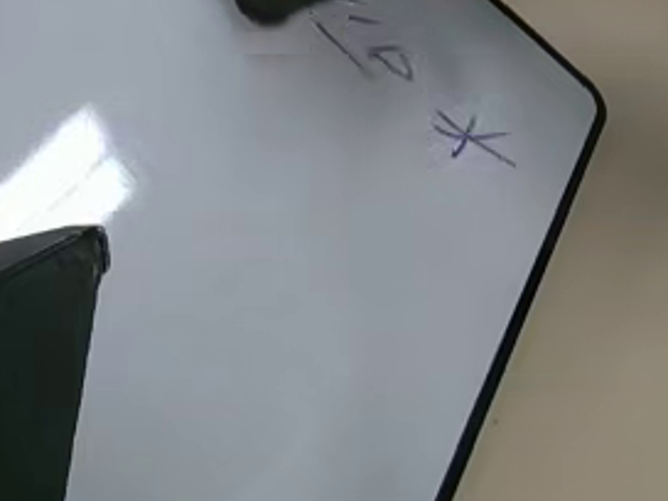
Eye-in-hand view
Operator: Report the depth value at the spot at pixel (313, 278). (in cm) Answer in a sentence.
Robot: Relative to the camera, the spot at pixel (313, 278) sits at a depth of 27.0 cm.
Operator: Report the depth value at the spot at pixel (128, 364). (in cm) Answer in a sentence.
Robot: Relative to the camera, the spot at pixel (128, 364) sits at a depth of 23.1 cm.
Operator: Report the depth value at the spot at pixel (600, 352). (in cm) Answer in a sentence.
Robot: Relative to the camera, the spot at pixel (600, 352) sits at a depth of 30.1 cm.
Operator: Report the depth value at the spot at pixel (399, 202). (in cm) Answer in a sentence.
Robot: Relative to the camera, the spot at pixel (399, 202) sits at a depth of 29.9 cm.
Operator: Report the depth value at the spot at pixel (349, 79). (in cm) Answer in a sentence.
Robot: Relative to the camera, the spot at pixel (349, 79) sits at a depth of 31.1 cm.
Operator: Report the depth value at the spot at pixel (138, 11). (in cm) Answer in a sentence.
Robot: Relative to the camera, the spot at pixel (138, 11) sits at a depth of 27.7 cm.
